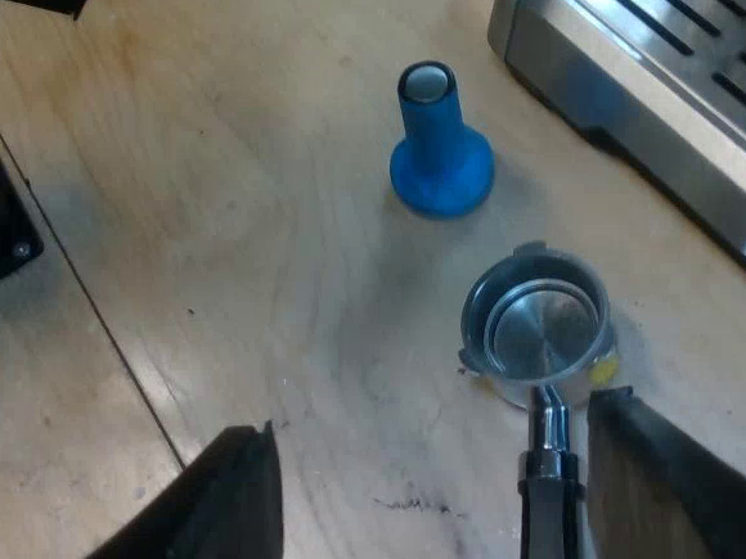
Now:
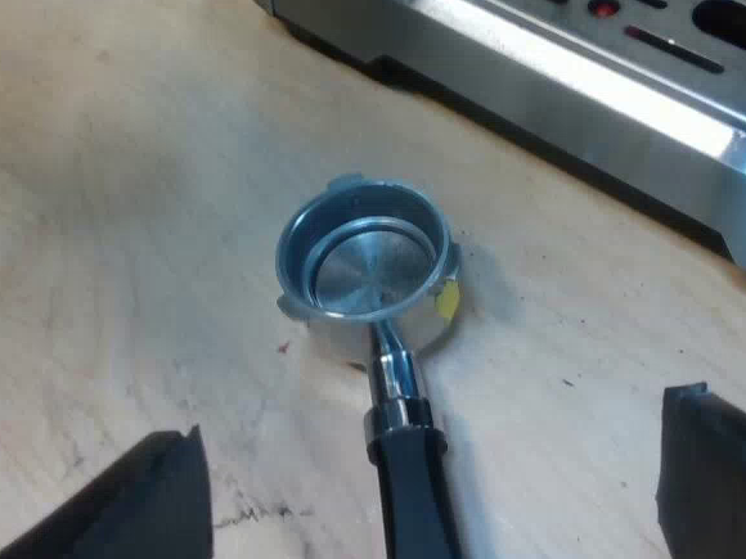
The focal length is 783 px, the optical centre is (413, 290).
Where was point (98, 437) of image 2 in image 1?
[303, 407]
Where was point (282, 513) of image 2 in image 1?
[442, 510]
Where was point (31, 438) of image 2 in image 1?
[251, 395]
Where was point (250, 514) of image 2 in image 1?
[416, 504]
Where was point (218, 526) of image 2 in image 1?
[389, 507]
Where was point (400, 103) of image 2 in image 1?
[601, 164]
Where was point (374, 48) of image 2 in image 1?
[592, 118]
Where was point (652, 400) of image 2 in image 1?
out of view
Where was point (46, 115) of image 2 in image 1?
[290, 107]
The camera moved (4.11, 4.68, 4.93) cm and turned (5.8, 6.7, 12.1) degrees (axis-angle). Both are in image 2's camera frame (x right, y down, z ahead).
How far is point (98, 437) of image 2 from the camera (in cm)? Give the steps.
Same point in image 1: (303, 407)
Lens distortion: small
With the camera's turn undone = (303, 407) rotated by (-5.8, -6.7, -12.1) degrees = (242, 524)
Shift in x = 242 - 98 = 144 px
Pixels from centre = 242 - 413 = -171 px
Depth = (focal length × move right - pixels from centre × move ahead) / shift = (783 × 4.11 - (-171) × 4.93) / 144 = (3218.13 - (-843.03)) / 144 = 4061.16 / 144 = 28.2 cm
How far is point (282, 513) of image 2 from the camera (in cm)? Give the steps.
Same point in image 1: (442, 510)
Lens distortion: small
With the camera's turn undone = (442, 510) rotated by (-5.8, -6.7, -12.1) degrees = (406, 596)
Shift in x = 406 - 282 = 124 px
Pixels from centre = 406 - 413 = -7 px
Depth = (focal length × move right - pixels from centre × move ahead) / shift = (783 × 4.11 - (-7) × 4.93) / 124 = (3218.13 - (-34.51)) / 124 = 3252.64 / 124 = 26.2 cm
